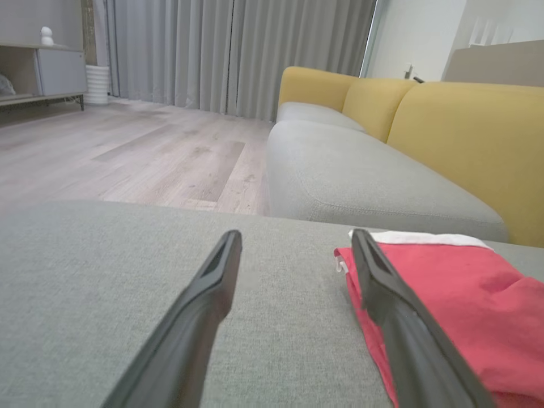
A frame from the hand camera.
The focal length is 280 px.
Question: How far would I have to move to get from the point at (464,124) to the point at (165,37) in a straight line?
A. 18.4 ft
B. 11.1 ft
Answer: B

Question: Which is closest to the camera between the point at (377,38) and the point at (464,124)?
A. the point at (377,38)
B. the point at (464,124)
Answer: B

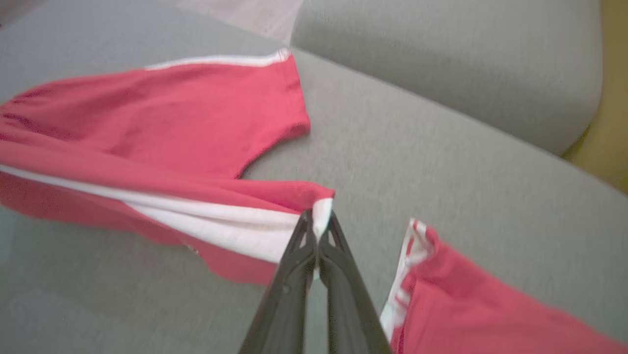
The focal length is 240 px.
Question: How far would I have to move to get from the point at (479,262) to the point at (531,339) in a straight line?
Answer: 0.2 ft.

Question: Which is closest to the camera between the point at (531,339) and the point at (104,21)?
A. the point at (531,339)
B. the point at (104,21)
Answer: A

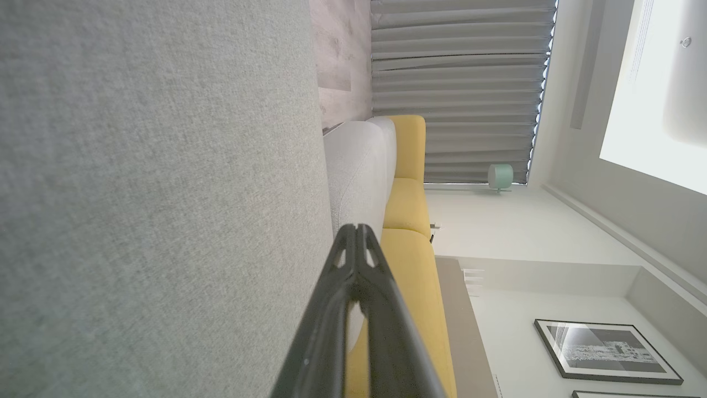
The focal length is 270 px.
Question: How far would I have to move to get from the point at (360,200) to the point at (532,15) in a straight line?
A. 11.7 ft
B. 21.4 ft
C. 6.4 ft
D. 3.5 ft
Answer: A

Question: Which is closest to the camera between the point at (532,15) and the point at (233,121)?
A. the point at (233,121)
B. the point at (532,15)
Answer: A

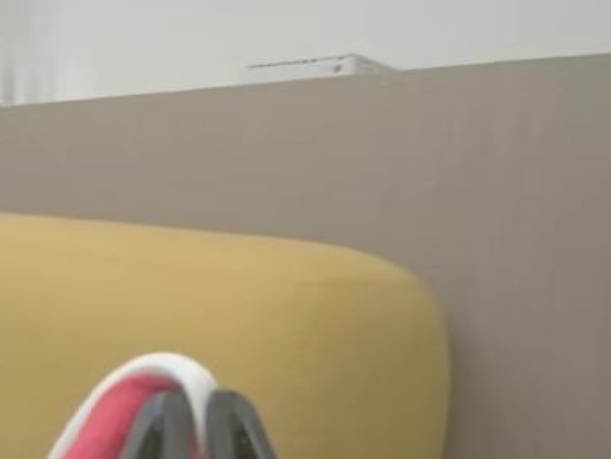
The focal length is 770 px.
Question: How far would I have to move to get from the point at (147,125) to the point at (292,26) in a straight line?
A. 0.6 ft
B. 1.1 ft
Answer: B

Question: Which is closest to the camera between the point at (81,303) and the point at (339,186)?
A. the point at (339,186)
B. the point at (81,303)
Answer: B

